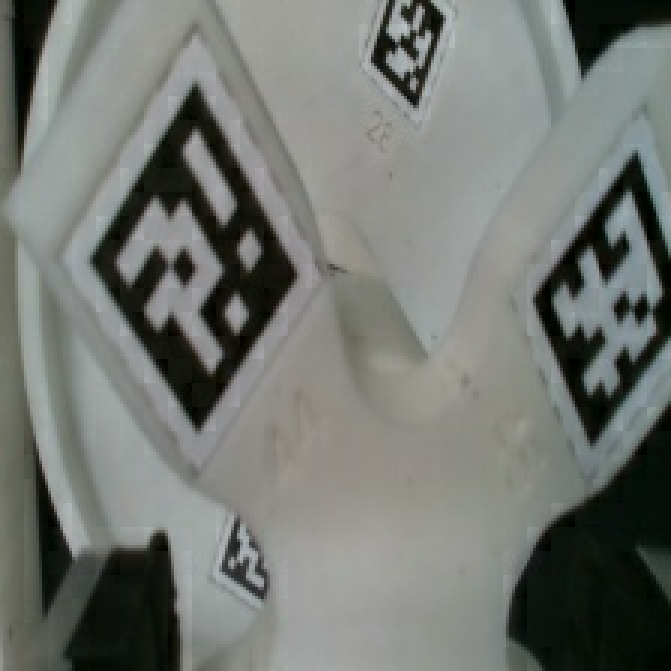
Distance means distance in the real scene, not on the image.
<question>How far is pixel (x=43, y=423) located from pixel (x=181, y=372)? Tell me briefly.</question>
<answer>I'd say 119 millimeters.</answer>
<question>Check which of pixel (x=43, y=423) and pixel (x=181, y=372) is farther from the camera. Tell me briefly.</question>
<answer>Pixel (x=43, y=423) is further away.</answer>
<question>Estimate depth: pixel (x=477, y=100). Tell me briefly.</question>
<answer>I'd estimate 176 millimeters.</answer>
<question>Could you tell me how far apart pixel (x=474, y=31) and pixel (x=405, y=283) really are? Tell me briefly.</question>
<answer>roughly 57 millimeters</answer>
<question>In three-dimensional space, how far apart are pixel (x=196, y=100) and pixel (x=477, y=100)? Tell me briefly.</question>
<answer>Best guess: 133 millimeters.</answer>
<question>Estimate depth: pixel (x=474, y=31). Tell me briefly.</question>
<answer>Around 172 millimeters.</answer>
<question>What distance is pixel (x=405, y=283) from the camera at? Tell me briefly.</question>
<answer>183 millimeters, roughly.</answer>
